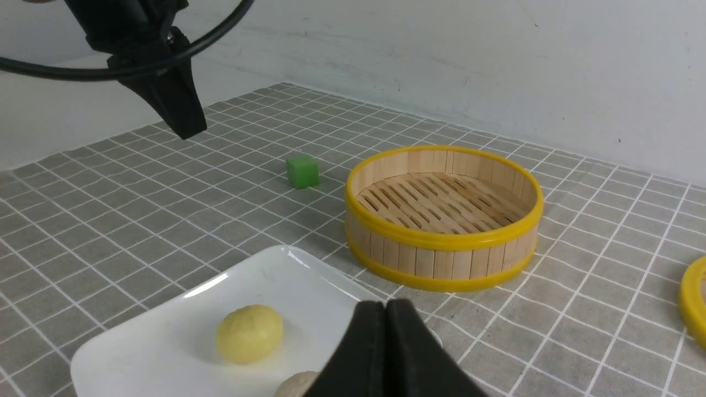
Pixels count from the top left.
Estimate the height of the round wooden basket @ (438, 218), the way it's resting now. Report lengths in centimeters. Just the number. 6.8
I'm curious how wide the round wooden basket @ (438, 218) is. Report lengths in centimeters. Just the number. 20.1
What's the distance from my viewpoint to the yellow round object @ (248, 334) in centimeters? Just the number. 41.3
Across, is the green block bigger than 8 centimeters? no
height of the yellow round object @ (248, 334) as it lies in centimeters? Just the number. 4.0
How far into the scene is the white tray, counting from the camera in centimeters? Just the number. 43.8
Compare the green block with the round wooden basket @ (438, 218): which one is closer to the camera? round wooden basket
